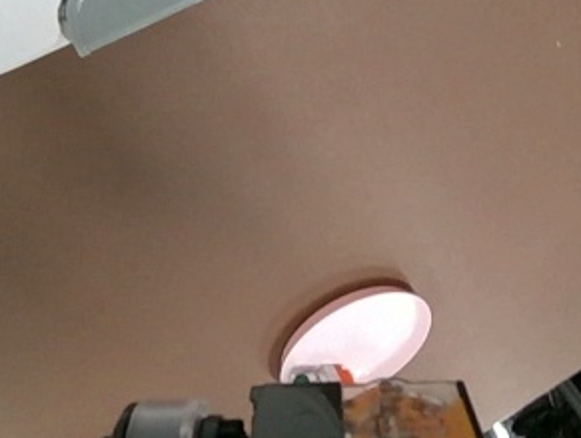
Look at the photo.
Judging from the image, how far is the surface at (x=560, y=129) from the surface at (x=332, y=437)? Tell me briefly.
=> roughly 686 millimeters
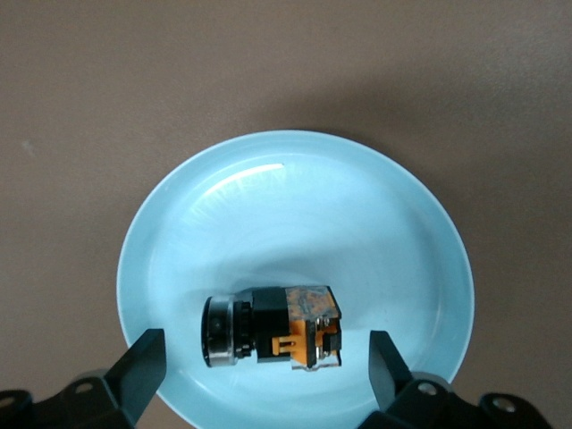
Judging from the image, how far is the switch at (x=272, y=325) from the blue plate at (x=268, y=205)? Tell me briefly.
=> roughly 61 millimeters
